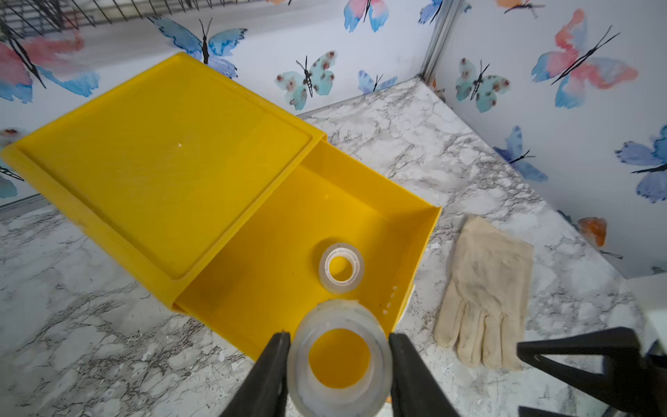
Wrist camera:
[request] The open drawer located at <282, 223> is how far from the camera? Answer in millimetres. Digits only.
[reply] 258
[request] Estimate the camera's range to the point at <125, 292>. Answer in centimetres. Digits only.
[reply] 35.2
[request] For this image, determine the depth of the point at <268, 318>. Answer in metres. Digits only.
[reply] 0.218
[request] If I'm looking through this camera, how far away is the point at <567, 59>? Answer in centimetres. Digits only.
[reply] 45.6
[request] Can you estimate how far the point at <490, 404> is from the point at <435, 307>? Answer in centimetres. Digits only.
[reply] 13.5
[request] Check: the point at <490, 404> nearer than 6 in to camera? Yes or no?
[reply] No.
